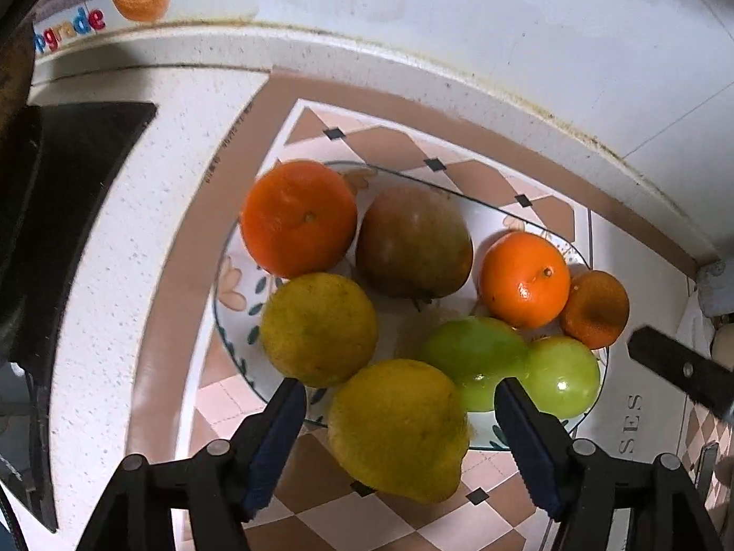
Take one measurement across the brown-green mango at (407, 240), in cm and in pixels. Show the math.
Real size ≈ 6.1 cm
Edge pixels: (360, 227), (473, 258)
Apparent size = √((473 - 360)² + (258 - 227)²) = 117 px
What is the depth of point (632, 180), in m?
0.26
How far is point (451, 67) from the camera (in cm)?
21.7
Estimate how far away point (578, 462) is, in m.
0.06
